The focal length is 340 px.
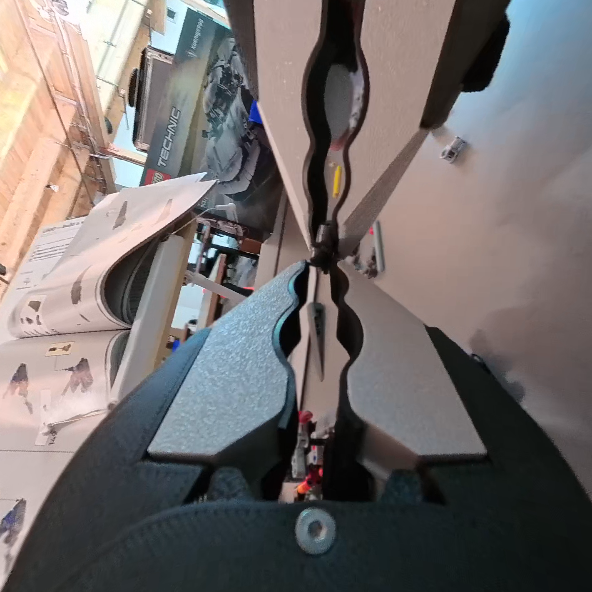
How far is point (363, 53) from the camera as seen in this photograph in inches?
3.99

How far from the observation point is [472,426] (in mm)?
66

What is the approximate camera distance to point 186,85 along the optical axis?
26.26 inches

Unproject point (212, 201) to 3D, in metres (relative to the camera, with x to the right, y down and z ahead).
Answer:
(-0.161, -0.186, 0.678)

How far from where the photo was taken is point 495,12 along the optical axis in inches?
3.29

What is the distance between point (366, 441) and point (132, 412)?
0.163ft

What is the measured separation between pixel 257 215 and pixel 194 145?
0.17 meters

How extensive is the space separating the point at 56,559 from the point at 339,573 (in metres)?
0.04

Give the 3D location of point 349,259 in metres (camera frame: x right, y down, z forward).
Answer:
(0.055, -0.036, 0.330)

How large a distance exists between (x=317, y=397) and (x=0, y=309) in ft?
1.55

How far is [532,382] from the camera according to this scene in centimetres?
13.8

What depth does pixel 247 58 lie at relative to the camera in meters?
0.12

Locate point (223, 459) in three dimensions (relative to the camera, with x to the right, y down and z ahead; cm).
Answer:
(-1.3, 3.1, 6.4)

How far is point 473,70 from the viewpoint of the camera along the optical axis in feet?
0.36

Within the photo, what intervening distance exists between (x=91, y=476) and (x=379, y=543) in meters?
0.05

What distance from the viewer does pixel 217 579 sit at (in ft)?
0.15

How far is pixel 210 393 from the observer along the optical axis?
7.6 centimetres

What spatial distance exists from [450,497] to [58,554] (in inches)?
2.42
